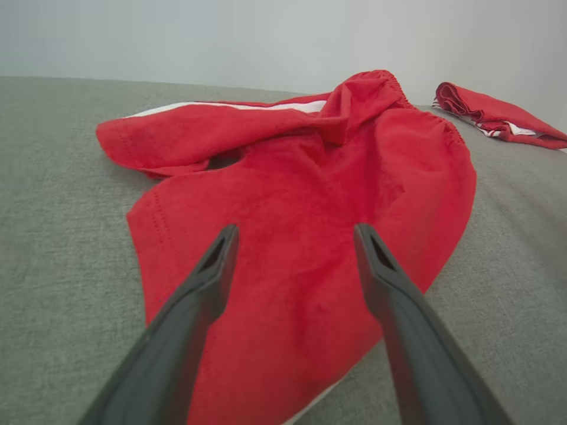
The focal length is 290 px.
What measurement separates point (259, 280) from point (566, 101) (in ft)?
3.46

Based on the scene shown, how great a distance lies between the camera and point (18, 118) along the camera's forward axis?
23.3cm

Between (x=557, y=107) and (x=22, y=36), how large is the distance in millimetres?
1220

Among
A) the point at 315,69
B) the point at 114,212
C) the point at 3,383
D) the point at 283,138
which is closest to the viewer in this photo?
the point at 3,383

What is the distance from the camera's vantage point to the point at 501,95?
716mm

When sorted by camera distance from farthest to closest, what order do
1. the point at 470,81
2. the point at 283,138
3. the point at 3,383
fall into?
the point at 470,81 → the point at 283,138 → the point at 3,383

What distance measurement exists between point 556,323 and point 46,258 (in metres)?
0.31

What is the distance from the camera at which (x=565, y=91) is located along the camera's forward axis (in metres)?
0.72

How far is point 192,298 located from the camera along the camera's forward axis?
7.2 centimetres

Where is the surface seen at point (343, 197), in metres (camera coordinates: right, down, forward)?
(0.043, -0.011, 0.204)

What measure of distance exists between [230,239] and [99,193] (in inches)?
5.18

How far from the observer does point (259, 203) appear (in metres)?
0.17

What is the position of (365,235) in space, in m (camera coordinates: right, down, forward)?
(0.028, 0.008, 0.095)

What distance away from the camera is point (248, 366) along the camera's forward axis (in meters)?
0.11

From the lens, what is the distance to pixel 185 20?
18.91 inches

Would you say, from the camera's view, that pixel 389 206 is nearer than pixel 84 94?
Yes

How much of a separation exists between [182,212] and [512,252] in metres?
0.25

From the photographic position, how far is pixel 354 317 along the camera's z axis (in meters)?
0.14

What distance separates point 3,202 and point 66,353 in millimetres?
106

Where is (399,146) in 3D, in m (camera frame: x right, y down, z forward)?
(0.092, -0.052, 0.222)

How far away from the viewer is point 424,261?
0.594 ft

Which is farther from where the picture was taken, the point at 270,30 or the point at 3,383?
the point at 270,30

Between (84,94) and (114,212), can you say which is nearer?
(114,212)
